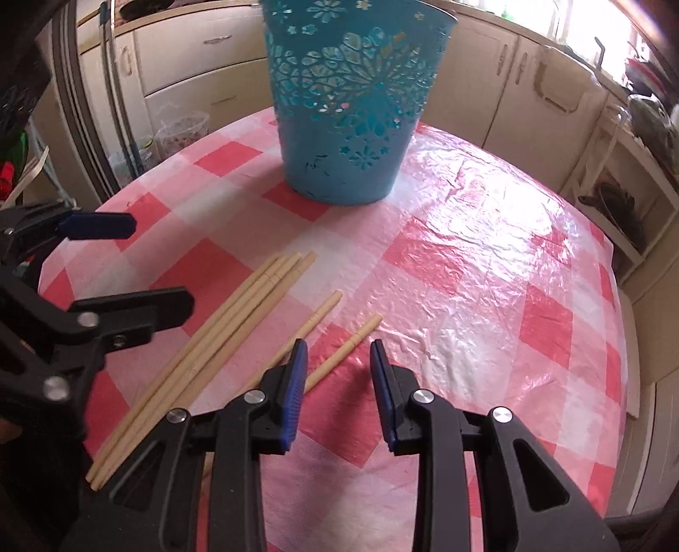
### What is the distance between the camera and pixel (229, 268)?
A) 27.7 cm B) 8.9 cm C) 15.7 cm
C

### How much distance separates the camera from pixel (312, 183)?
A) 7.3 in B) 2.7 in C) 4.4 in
A

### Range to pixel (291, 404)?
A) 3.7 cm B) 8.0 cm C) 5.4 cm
B

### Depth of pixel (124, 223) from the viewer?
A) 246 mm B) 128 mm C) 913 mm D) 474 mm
B

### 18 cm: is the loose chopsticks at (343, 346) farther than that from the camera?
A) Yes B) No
B

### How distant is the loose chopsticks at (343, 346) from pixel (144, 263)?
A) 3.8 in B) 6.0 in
B

